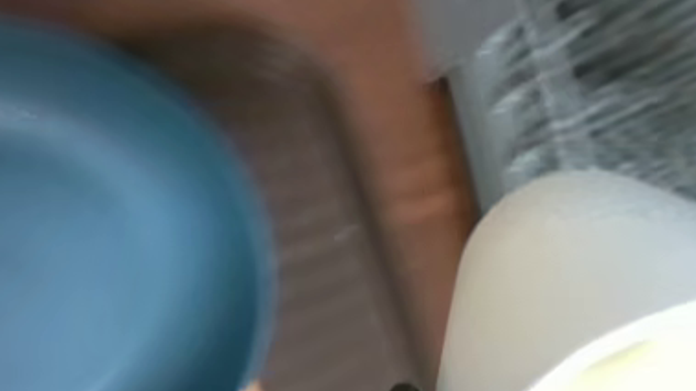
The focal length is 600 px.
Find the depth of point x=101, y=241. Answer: about 292 millimeters
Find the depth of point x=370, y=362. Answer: about 348 millimeters
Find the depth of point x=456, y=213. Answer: about 409 millimeters
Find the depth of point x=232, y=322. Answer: about 270 millimeters
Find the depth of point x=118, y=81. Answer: about 272 millimeters
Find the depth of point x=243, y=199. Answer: about 276 millimeters
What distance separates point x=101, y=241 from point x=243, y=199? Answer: about 71 millimeters
